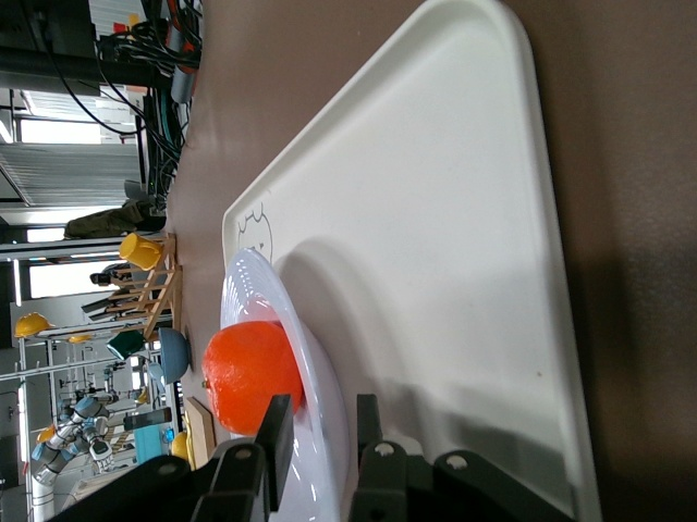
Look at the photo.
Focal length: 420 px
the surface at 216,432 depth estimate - 71.6 cm.
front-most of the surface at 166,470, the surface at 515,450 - The surface at 166,470.
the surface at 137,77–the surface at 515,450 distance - 88.8 cm.
